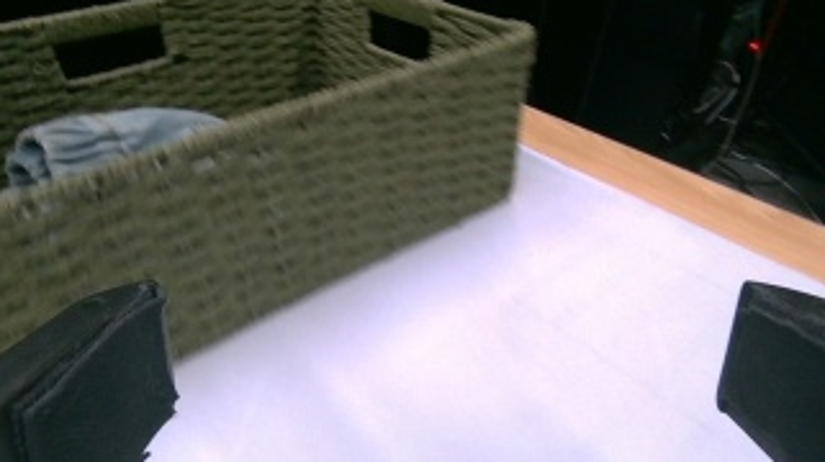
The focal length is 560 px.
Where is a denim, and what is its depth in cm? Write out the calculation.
Position in the image: (75, 142)
Opposite edges: (6, 163), (191, 110)
Span in pixels = √((191 - 6)² + (163 - 110)²) = 192 px
True span ≈ 12.2 cm
Distance = focal length · true span / span in pixels = 560 · 12.2 / 192 = 35.6 cm
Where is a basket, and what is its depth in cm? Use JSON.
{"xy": [358, 155], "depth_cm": 30.6}
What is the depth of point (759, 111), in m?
1.685
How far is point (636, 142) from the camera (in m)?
1.500
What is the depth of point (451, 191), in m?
0.368
